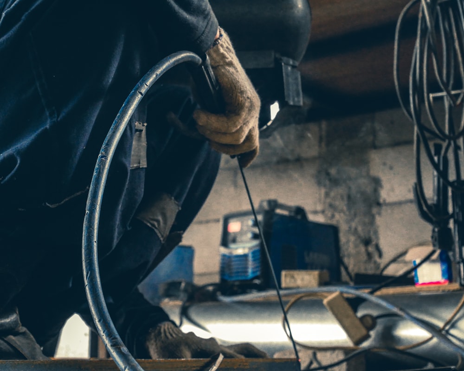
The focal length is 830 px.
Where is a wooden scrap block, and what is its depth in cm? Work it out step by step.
Pixel: (303, 278)
Opposite edges: (280, 279), (328, 277)
Size in pixels = sqrt((328 - 280)^2 + (279 - 277)^2) = 48 px
Physical size ≈ 9.8 cm
Distance = focal length * physical size / size in pixels = 830 * 9.8 / 48 = 169.5 cm
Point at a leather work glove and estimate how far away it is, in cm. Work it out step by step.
Pixel: (236, 106)
Opposite edges: (223, 30), (243, 167)
Size in pixels = sqrt((243 - 223)^2 + (167 - 30)^2) = 138 px
Physical size ≈ 19.7 cm
Distance = focal length * physical size / size in pixels = 830 * 19.7 / 138 = 118.5 cm
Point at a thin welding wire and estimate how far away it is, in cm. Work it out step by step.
Pixel: (269, 263)
Opposite edges: (238, 158), (299, 363)
Size in pixels = sqrt((299 - 238)^2 + (363 - 158)^2) = 214 px
Physical size ≈ 30.9 cm
Distance = focal length * physical size / size in pixels = 830 * 30.9 / 214 = 119.8 cm
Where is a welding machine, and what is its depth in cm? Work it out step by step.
Pixel: (280, 244)
Opposite edges: (221, 253), (338, 238)
Size in pixels = sqrt((338 - 221)^2 + (253 - 238)^2) = 118 px
Physical size ≈ 28.2 cm
Distance = focal length * physical size / size in pixels = 830 * 28.2 / 118 = 198.4 cm
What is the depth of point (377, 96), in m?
2.247
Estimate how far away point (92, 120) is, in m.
1.096
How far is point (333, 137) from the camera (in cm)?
235.4
